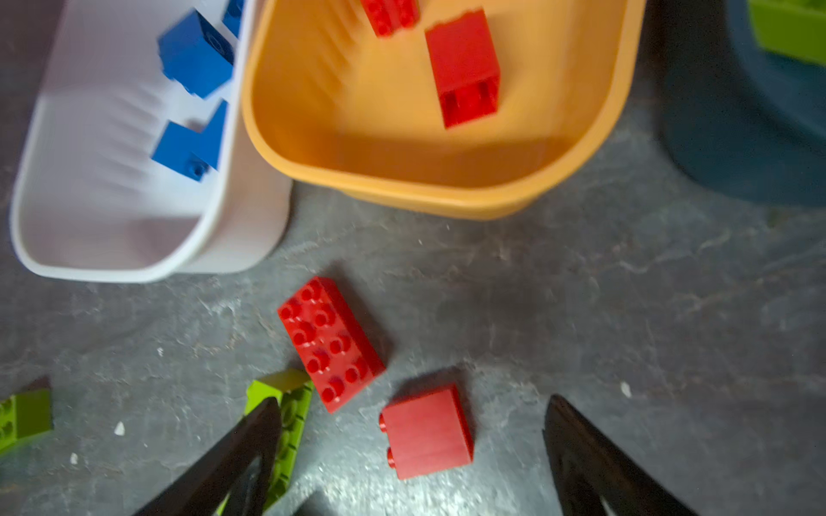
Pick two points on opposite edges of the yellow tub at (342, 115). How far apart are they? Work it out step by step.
True span: about 15.6 cm
Opposite edges: (243, 109), (621, 109)
Span in pixels = 621 - 243 = 378 px
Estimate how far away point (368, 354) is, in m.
0.161
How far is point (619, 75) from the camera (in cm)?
9.5
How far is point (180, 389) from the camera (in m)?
0.202
